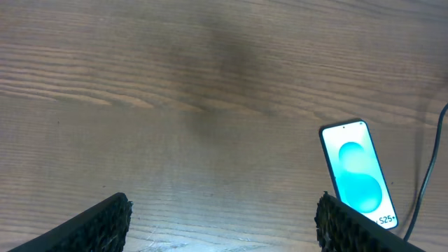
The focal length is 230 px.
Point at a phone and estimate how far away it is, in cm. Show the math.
Pixel: (360, 185)
Endpoints: (333, 185), (381, 169)
Span in pixels = sqrt((381 - 333)^2 + (185 - 169)^2) = 51 px
Physical span: about 7.6 cm
Distance from the camera = focal length * physical span / span in pixels = 230 * 7.6 / 51 = 34.3 cm
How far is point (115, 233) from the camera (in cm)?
8.5
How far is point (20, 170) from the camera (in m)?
0.298
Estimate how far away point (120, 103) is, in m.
0.326
